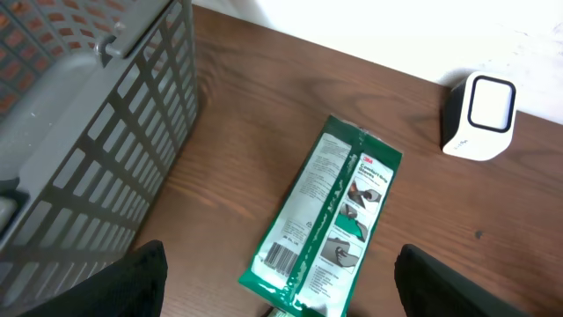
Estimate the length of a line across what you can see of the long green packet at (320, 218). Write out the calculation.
True size ≈ 13.2 cm
Edges: (285, 199), (368, 245)
Apparent size = sqrt((368 - 285)^2 + (245 - 199)^2) = 95 px
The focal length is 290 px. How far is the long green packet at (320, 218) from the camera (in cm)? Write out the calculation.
Distance = focal length * true size / apparent size = 290 * 13.2 / 95 = 40.3 cm
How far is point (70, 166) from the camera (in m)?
0.179
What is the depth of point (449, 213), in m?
0.450
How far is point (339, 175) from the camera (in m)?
0.433
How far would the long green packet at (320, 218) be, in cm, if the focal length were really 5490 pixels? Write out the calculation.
Distance = focal length * true size / apparent size = 5490 * 13.2 / 95 = 762.8 cm
